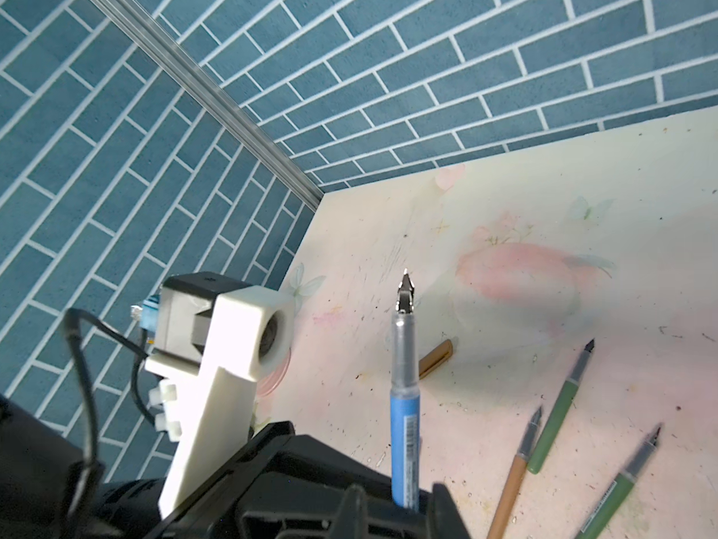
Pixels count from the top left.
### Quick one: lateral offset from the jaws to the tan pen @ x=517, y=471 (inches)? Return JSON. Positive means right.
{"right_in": 4.3}

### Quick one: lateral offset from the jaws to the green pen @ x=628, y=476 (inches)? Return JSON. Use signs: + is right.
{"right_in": 7.1}

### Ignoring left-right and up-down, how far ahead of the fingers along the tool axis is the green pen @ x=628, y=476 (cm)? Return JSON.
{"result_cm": 13.7}

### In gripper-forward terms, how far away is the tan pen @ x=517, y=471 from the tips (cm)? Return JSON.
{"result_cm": 16.7}

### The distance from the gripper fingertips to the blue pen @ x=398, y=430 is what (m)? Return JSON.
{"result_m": 0.048}

